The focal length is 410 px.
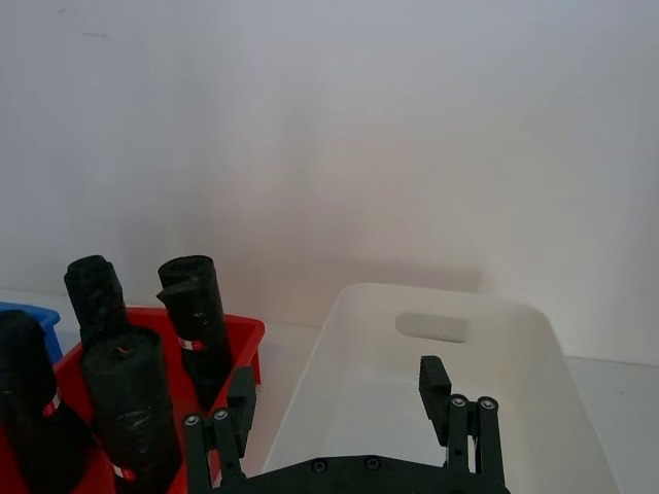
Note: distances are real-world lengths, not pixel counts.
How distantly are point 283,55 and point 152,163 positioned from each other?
0.681 feet

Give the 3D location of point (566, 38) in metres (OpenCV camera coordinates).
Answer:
(0.206, -0.180, 0.347)

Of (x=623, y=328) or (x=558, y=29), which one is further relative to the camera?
(x=623, y=328)

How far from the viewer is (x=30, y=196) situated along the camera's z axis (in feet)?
1.779

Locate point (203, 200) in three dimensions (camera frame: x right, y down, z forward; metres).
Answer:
(-0.152, -0.058, 0.497)

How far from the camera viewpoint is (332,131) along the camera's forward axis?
427mm

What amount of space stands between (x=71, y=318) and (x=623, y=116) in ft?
2.274

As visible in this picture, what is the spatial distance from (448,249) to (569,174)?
0.140m

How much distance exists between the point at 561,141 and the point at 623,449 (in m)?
0.296

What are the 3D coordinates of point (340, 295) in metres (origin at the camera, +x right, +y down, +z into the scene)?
(0.012, 0.047, 0.397)

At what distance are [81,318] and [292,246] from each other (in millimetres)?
235

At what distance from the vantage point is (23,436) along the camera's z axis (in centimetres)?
29.9

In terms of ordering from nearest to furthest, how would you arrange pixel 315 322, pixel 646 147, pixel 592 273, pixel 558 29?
pixel 558 29
pixel 646 147
pixel 592 273
pixel 315 322

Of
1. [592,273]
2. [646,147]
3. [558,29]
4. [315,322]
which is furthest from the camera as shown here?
[315,322]

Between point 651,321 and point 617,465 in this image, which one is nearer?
point 617,465

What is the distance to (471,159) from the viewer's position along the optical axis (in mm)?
408

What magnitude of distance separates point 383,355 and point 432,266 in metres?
0.118

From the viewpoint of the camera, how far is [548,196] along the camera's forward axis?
0.408 metres

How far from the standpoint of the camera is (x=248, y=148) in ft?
1.493

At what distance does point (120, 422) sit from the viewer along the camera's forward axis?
0.254 meters

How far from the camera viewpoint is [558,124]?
1.236 feet

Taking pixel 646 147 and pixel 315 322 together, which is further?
pixel 315 322

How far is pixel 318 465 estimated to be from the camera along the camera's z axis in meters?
0.114
